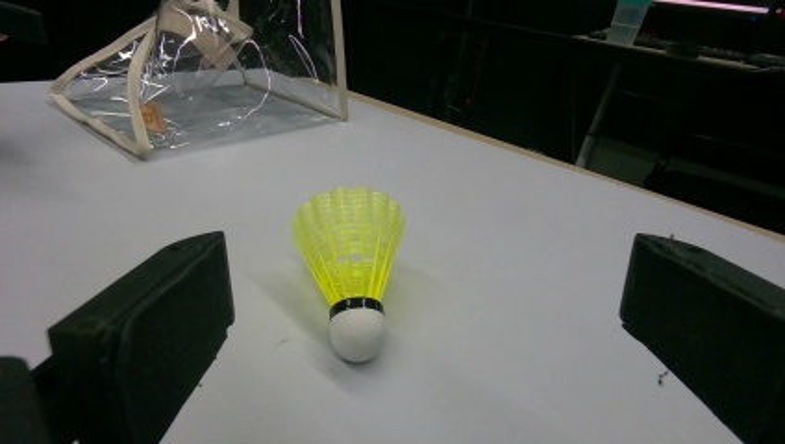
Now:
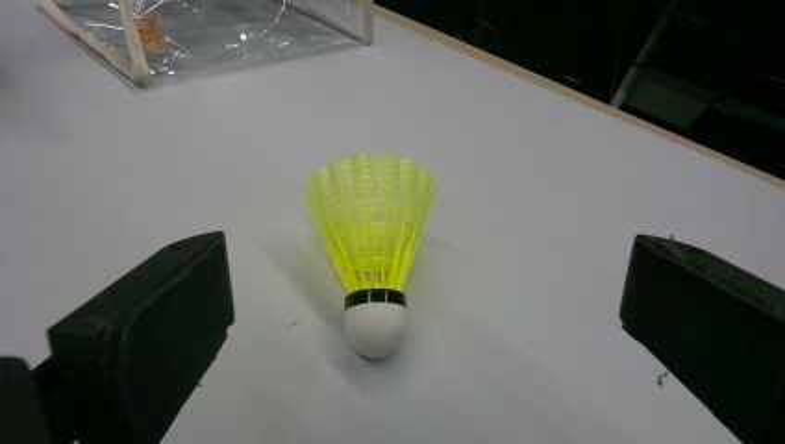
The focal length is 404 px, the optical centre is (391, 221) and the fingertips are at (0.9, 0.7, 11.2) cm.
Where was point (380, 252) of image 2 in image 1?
[358, 268]
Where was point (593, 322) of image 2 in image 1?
[567, 333]
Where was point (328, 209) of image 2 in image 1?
[312, 236]
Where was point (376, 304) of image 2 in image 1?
[356, 309]
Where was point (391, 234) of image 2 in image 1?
[367, 252]
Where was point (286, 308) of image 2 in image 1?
[276, 328]
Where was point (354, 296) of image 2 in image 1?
[337, 306]
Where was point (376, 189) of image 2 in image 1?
[352, 216]
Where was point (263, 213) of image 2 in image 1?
[254, 254]
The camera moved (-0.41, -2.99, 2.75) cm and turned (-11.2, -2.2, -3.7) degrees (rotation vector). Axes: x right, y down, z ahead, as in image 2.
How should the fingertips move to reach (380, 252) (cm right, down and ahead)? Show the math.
Same point in image 1: (358, 268)
Lens distortion: small
With the camera's turn undone = (358, 268) rotated by (11.2, 2.2, 3.7) degrees = (373, 187)
Parallax in y = 187 − 252 = -65 px
Pixels from centre = 187 − 221 = -34 px
Depth = (focal length × move down − pixels from centre × move ahead) / parallax = (404 × (-2.99) − (-34) × 2.75) / (-65) = (-1207.96 − (-93.5)) / (-65) = -1114.46 / (-65) = 17.1 cm
Right of the camera = (x − centre x) × depth / focal length = (380 − 391) × 17.1 / 404 = -0.5 cm
Down from the camera = (y − centre y) × depth / focal length = (252 − 221) × 17.1 / 404 = 1.3 cm
From the fingertips = (right, down, depth) − fingertips = (-0.5, 1.3, 17.1) − (0.9, 0.7, 11.2) = (-1.4, 0.6, 5.9) cm
Is that point where the fingertips would close? no
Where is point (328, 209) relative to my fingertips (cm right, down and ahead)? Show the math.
Same point in image 1: (312, 236)
Lens distortion: small
With the camera's turn undone = (312, 236) rotated by (11.2, 2.2, 3.7) degrees = (329, 152)
Parallax in y = 152 − 209 = -57 px
Pixels from centre = 152 − 221 = -69 px
Depth = (focal length × move down − pixels from centre × move ahead) / parallax = (404 × (-2.99) − (-69) × 2.75) / (-57) = (-1207.96 − (-189.75)) / (-57) = -1018.21 / (-57) = 17.9 cm
Right of the camera = (x − centre x) × depth / focal length = (328 − 391) × 17.9 / 404 = -2.8 cm
Down from the camera = (y − centre y) × depth / focal length = (209 − 221) × 17.9 / 404 = -0.5 cm
From the fingertips = (right, down, depth) − fingertips = (-2.8, -0.5, 17.9) − (0.9, 0.7, 11.2) = (-3.7, -1.2, 6.7) cm
Is that point where the fingertips would close? no
